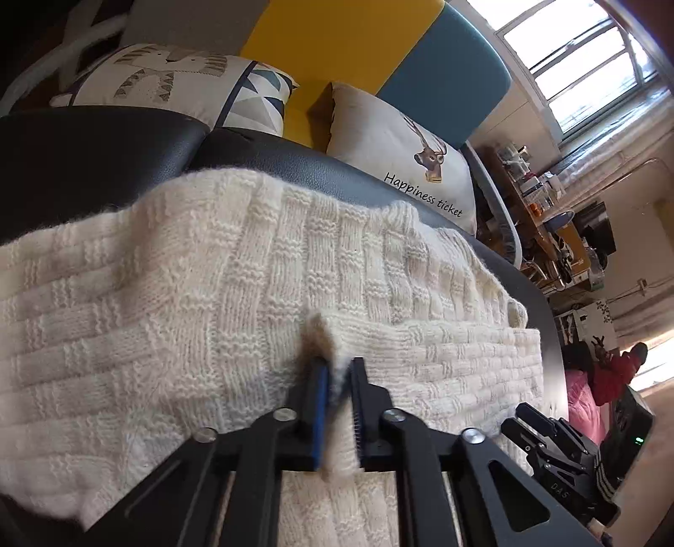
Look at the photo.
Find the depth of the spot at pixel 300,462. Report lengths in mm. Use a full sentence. The distance between the lens and the spot at pixel 300,462 is 63 mm.
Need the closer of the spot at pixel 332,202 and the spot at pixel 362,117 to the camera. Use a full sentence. Between the spot at pixel 332,202 and the spot at pixel 362,117, the one more in the foreground is the spot at pixel 332,202.
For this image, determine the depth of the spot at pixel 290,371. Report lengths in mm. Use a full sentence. From the viewpoint of this photo, the spot at pixel 290,371 is 117 mm away.
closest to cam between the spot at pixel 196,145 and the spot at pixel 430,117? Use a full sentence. The nearer to the camera, of the spot at pixel 196,145 and the spot at pixel 430,117, is the spot at pixel 196,145.
